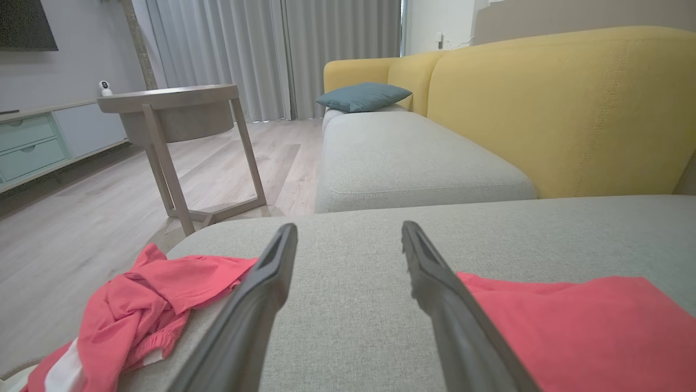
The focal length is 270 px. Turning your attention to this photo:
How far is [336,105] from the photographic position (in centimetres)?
174.9

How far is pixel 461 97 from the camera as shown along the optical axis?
1145mm

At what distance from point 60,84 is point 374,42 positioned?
3.203m

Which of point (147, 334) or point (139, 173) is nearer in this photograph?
point (147, 334)

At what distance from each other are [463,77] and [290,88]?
9.670 feet

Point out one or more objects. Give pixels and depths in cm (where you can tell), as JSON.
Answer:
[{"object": "cabinet", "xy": [33, 147]}, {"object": "crumpled garment", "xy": [136, 311], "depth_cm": 25.8}]

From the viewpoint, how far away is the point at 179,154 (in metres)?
2.338

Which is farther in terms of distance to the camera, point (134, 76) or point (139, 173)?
point (134, 76)

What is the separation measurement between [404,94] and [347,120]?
2.136ft

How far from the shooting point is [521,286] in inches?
10.61

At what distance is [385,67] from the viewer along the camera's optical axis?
265.2 cm

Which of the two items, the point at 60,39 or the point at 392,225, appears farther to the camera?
the point at 60,39

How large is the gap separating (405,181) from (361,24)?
135.37 inches

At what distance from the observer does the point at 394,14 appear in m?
3.238

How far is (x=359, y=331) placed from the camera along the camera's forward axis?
0.828 ft

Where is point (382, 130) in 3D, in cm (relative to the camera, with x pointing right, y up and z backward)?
(14.1, 31.5, -108.5)

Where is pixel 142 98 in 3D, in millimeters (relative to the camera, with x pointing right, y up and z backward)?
(-612, 326, -769)

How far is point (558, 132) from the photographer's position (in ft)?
2.083
